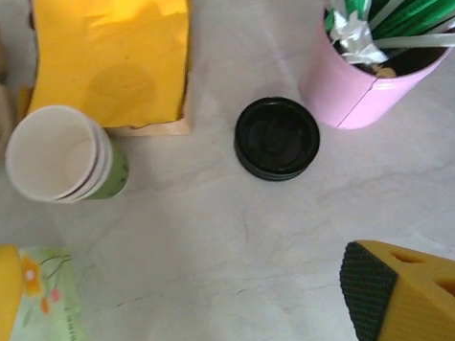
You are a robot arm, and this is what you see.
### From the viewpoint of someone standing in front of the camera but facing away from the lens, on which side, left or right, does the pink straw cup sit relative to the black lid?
right

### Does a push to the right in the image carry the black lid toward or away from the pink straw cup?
toward

